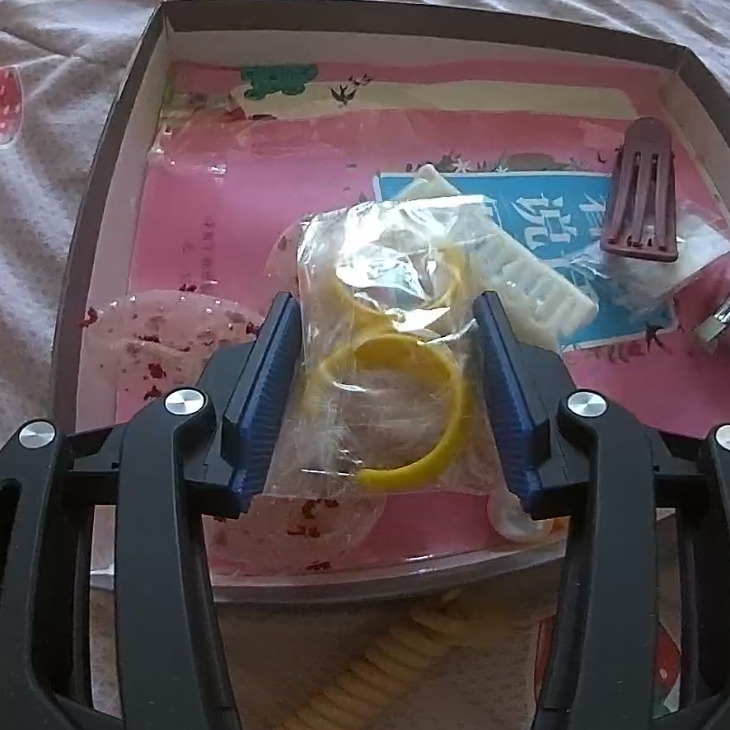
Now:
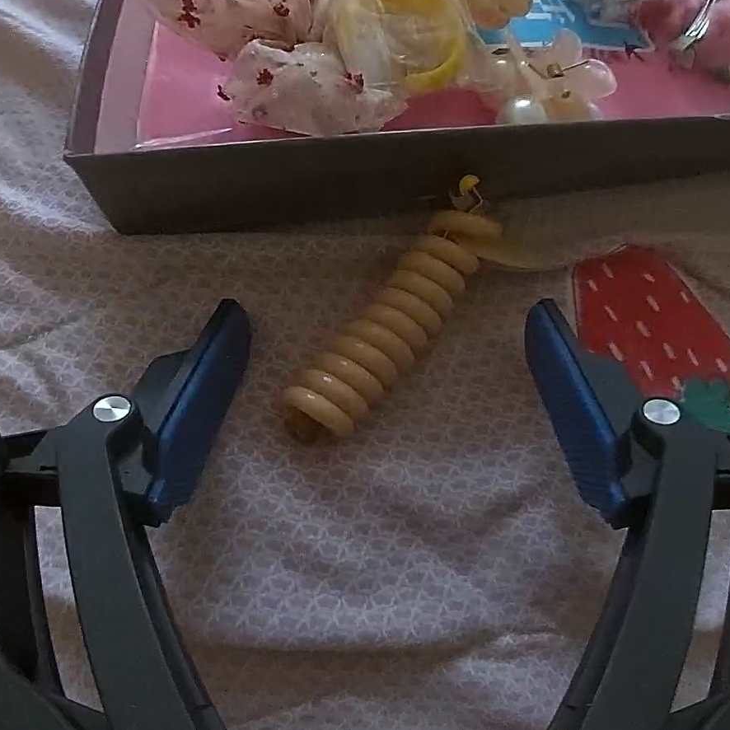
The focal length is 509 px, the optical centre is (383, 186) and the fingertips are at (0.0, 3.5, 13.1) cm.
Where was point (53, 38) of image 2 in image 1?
[14, 303]
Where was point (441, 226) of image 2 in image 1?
[418, 622]
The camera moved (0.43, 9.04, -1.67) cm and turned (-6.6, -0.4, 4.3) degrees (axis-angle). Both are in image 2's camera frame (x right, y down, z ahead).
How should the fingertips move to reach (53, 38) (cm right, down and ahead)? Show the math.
In image 1: (14, 303)
Lens distortion: too large to triangulate
Estimated depth ≈ 16.2 cm
Right of the camera ≈ -12.9 cm
Down from the camera ≈ -5.8 cm
From the fingertips = (right, down, depth) - fingertips = (-12.9, -5.8, 16.2) - (0.0, 3.5, 13.1) = (-12.9, -9.3, 3.1) cm
Between the fingers? no
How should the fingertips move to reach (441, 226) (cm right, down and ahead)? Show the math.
In image 1: (418, 622)
Lens distortion: too large to triangulate
Estimated depth ≈ 12.3 cm
Right of the camera = (x - centre x) × depth / focal length = (441 - 383) × 12.3 / 509 = 1.4 cm
Down from the camera = (y - centre y) × depth / focal length = (226 - 186) × 12.3 / 509 = 1.0 cm
From the fingertips = (right, down, depth) - fingertips = (1.4, 1.0, 12.3) - (0.0, 3.5, 13.1) = (1.4, -2.5, -0.8) cm
Between the fingers? no
